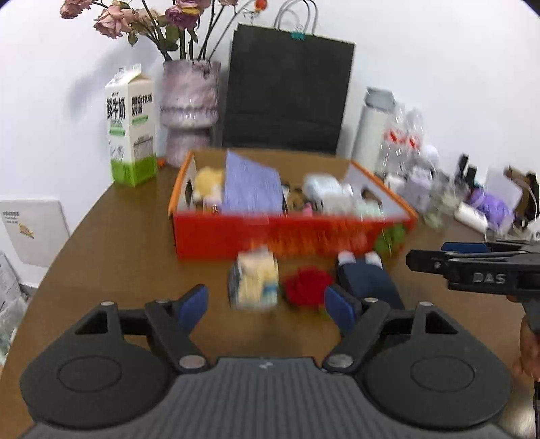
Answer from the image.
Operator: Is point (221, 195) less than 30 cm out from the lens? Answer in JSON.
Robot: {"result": false}
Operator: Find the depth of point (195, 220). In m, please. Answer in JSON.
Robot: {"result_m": 0.251}
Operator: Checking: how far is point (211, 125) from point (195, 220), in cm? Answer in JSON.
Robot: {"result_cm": 31.6}
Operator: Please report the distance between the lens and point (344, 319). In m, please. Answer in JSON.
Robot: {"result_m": 0.113}
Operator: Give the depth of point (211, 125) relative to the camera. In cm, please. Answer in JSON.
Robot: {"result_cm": 48.9}
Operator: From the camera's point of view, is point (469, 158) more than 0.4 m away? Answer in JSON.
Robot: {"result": true}
